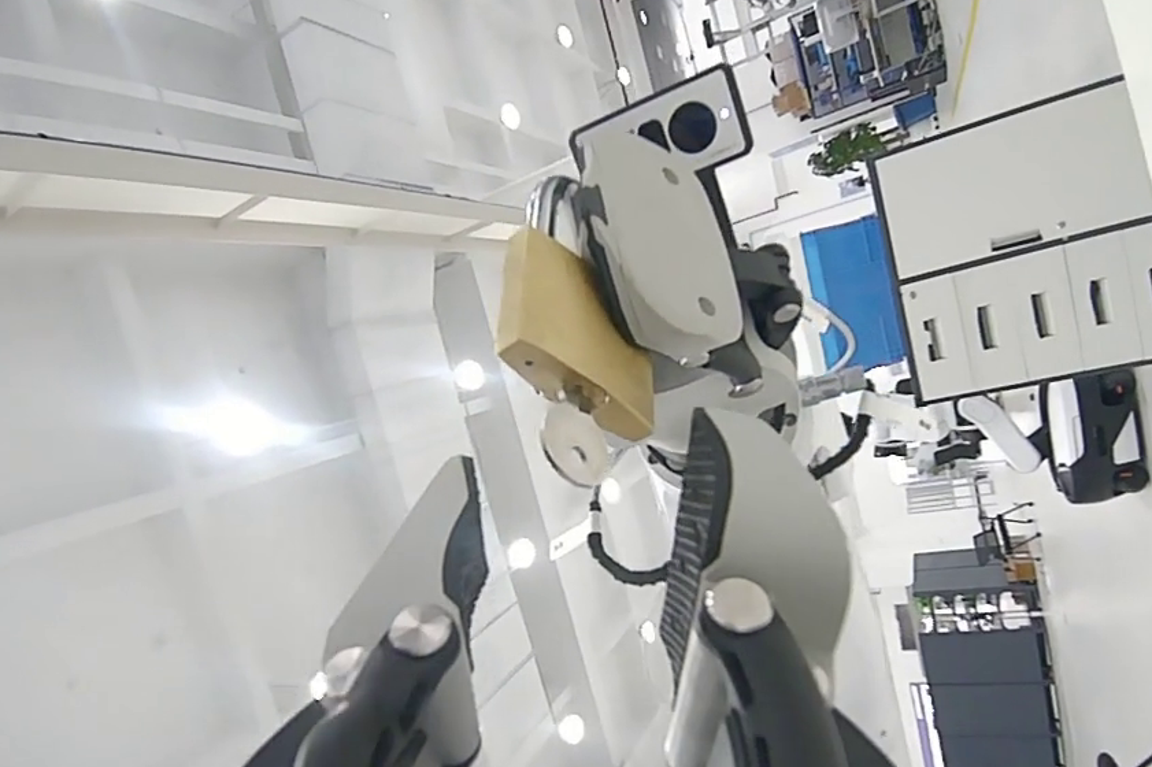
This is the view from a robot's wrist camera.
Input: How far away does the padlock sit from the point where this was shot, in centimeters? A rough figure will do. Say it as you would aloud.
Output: fourteen centimetres
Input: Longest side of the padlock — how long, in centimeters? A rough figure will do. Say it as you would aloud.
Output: five centimetres
